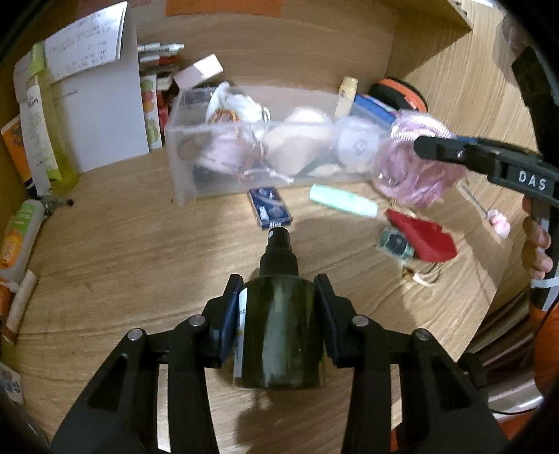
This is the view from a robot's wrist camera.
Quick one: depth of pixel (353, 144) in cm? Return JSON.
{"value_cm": 20.3}
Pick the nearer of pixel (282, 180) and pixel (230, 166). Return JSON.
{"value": "pixel (230, 166)"}
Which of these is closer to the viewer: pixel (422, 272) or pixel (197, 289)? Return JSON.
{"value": "pixel (197, 289)"}
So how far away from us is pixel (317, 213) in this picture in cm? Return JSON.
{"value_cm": 20.5}
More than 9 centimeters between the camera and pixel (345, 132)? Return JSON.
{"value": true}
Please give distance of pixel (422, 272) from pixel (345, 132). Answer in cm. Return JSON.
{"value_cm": 15.4}
